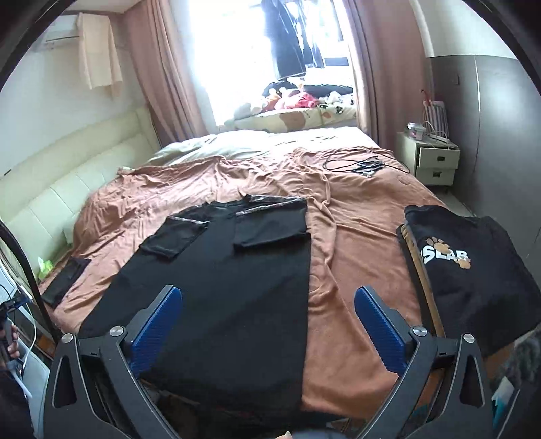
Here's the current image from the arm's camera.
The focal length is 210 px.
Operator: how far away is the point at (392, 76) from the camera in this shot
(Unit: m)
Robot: ~1.156 m.
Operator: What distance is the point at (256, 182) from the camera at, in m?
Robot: ~0.934 m.
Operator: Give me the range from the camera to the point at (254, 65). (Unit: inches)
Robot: ~67.7 in.
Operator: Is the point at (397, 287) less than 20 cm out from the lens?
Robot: No.
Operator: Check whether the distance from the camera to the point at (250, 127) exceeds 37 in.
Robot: Yes.
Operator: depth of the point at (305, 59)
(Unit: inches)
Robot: ~67.4 in.
